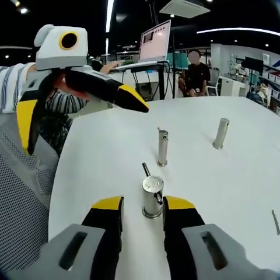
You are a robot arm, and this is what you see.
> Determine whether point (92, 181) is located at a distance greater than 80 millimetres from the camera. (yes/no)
Yes.
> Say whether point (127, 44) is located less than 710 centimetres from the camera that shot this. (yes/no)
Yes.
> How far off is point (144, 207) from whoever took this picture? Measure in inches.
Approximately 5.0 inches.
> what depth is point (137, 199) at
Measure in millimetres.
Approximately 155 millimetres.
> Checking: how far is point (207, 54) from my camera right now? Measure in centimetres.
Approximately 403.6 centimetres.
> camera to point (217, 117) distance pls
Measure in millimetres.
Approximately 358 millimetres.
